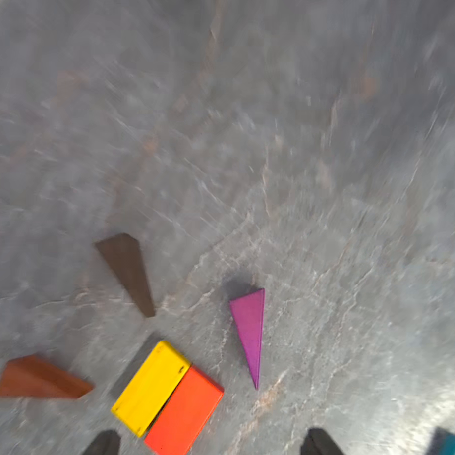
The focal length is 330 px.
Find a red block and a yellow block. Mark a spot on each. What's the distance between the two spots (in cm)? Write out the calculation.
Red block: pixel (178, 424), depth ≈ 23.8 cm
Yellow block: pixel (155, 380), depth ≈ 24.4 cm
Offset across the image ≈ 3.2 cm
Depth offset = 24.4 − 23.8 = 0.6 cm
Total distance = √(offset across the image² + depth offset²) = √(3.2² + 0.6²) = 3.3 cm
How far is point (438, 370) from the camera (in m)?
0.237
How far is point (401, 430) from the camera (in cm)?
23.5
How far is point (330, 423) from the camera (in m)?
0.241
